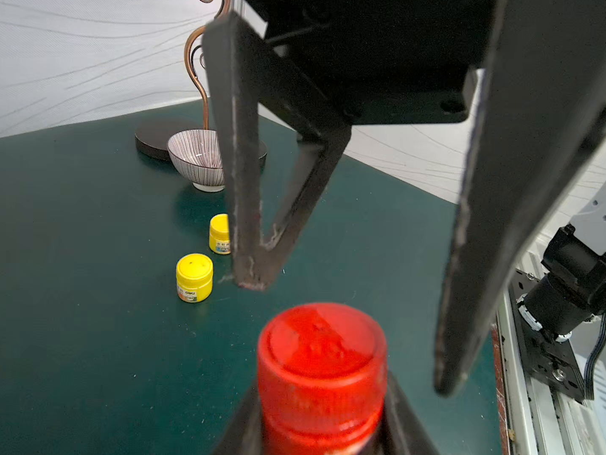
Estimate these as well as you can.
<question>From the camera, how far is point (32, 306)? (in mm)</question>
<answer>Around 268 mm.</answer>
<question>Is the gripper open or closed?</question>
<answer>It is open.</answer>
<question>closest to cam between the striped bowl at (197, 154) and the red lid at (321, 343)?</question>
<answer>Pretty sure it's the red lid.</answer>
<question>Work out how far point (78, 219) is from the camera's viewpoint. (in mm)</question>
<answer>353 mm or so.</answer>
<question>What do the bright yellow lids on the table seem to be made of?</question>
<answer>They seem to be made of plastic.</answer>
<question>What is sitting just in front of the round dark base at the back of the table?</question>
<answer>It is a small bowl with thin vertical stripes.</answer>
